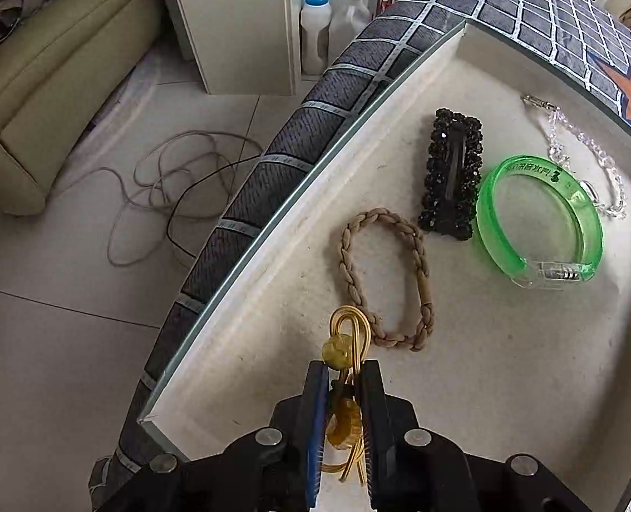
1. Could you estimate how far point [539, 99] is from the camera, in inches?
about 7 in
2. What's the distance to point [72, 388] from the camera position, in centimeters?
about 66 cm
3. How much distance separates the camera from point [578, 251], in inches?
about 6 in
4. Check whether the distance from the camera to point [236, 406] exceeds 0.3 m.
no
